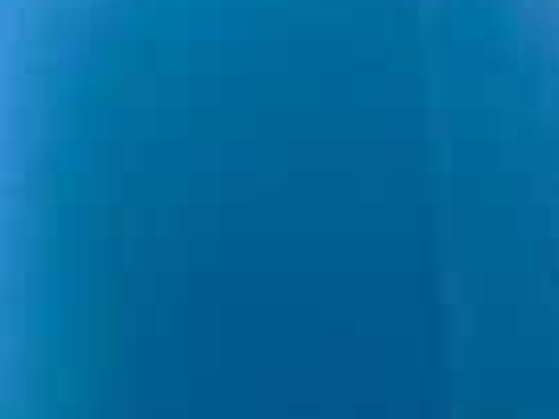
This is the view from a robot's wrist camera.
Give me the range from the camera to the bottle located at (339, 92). 4.4 centimeters.
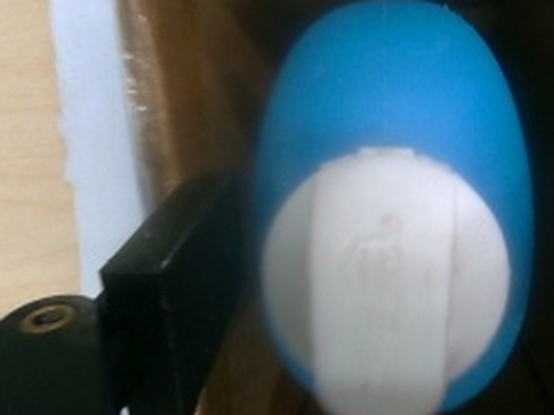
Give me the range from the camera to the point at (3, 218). 33.4 centimeters.
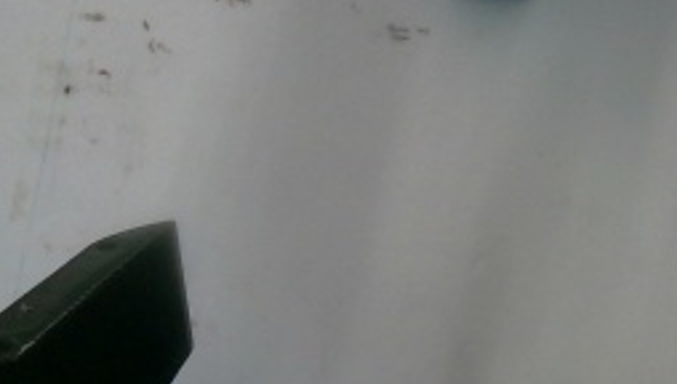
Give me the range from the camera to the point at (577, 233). 20.7 centimeters.
